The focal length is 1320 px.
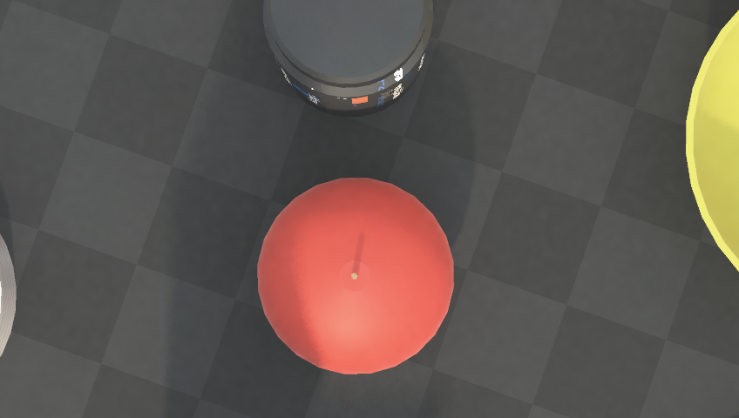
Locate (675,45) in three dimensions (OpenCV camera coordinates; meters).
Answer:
(0.138, -0.074, 0.596)

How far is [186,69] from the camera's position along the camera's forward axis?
59.5 cm

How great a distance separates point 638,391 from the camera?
1.931 ft

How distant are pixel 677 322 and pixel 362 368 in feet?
0.496

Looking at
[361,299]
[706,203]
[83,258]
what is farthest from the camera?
[83,258]

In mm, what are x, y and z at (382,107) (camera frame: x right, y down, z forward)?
(6, -44, 578)

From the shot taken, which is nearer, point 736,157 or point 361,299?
point 361,299

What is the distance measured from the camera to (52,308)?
0.590 metres

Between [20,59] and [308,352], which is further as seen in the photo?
[20,59]

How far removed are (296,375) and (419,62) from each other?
0.504 ft

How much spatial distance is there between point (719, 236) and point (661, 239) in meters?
0.049

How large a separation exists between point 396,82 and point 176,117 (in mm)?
123

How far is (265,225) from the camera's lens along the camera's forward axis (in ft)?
1.942

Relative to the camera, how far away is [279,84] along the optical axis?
0.595 m

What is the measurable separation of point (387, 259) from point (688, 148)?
0.136 m

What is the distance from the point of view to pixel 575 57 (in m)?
0.595

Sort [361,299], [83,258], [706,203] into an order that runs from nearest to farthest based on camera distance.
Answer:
[361,299] < [706,203] < [83,258]

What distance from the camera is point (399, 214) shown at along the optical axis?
52.7cm

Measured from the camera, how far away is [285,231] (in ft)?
1.740

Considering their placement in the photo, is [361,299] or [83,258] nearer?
[361,299]

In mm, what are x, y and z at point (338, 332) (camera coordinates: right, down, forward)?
(-12, 49, 520)

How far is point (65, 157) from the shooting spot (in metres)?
0.594

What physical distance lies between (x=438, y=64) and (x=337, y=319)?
14.0 centimetres
